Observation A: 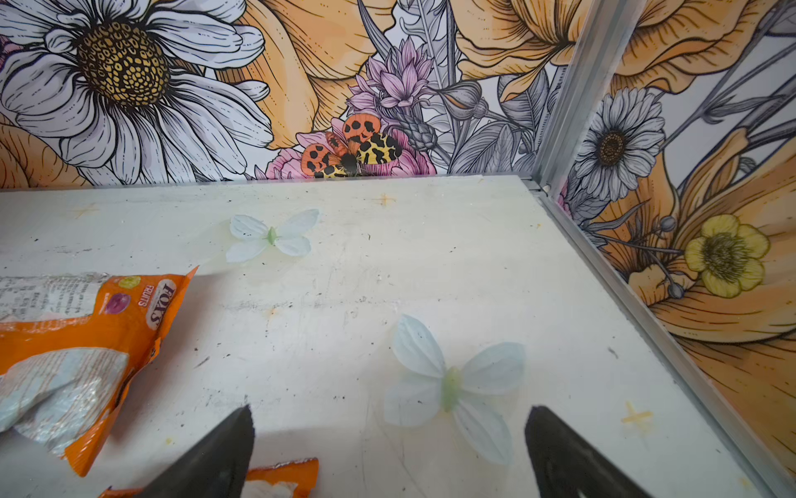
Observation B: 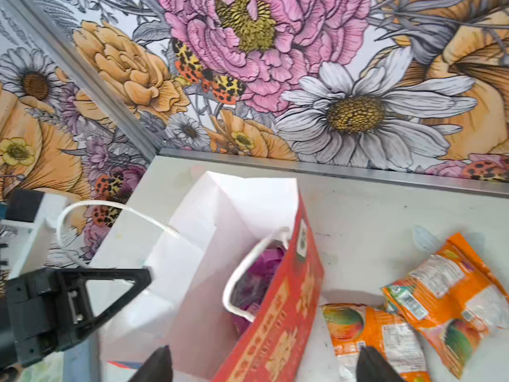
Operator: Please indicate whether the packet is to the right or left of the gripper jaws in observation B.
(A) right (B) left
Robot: (A) right
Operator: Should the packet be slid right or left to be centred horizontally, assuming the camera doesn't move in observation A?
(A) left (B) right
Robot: (B) right
